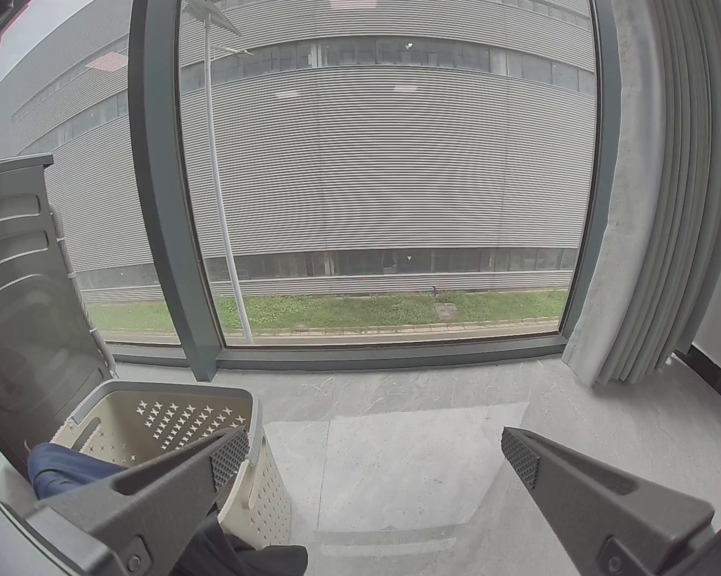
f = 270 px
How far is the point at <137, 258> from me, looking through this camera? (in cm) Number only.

87.7

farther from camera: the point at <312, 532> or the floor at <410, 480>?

floor at <410, 480>

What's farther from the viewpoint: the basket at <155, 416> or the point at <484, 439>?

point at <484, 439>

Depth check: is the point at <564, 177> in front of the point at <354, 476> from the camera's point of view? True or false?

False.

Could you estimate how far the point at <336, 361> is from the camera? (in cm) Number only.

97.0

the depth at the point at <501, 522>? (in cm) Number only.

44.4

